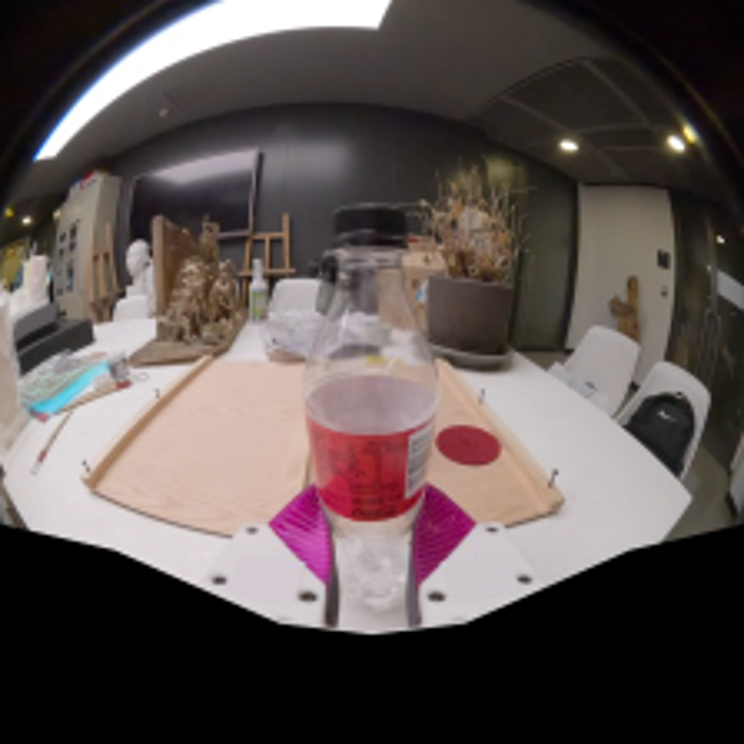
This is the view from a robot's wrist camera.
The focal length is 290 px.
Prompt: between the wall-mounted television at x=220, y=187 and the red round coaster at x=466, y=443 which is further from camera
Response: My answer is the wall-mounted television.

